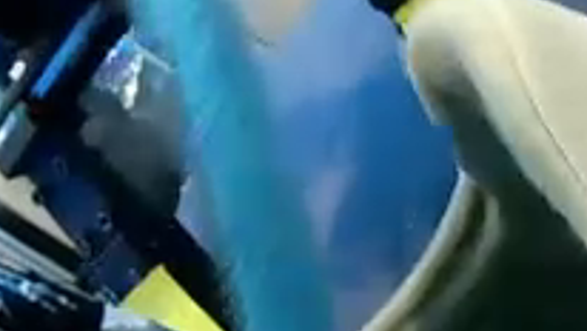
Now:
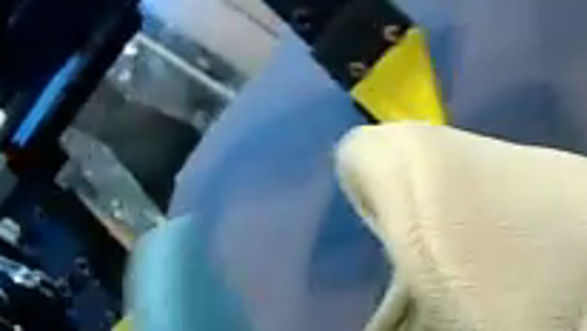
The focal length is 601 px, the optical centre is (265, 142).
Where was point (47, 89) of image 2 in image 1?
[69, 36]
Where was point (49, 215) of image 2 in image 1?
[69, 169]
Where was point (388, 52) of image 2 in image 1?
out of view
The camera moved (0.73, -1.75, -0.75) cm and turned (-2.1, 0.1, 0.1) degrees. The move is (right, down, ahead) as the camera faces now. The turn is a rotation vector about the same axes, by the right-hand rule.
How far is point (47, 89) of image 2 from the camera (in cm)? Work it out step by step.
Same point in image 1: (69, 36)
Lens distortion: too large to triangulate
Depth by eye ≈ 16.1 cm
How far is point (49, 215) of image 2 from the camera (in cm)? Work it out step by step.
Same point in image 1: (69, 169)
Lens distortion: too large to triangulate
Depth by eye ≈ 17.1 cm
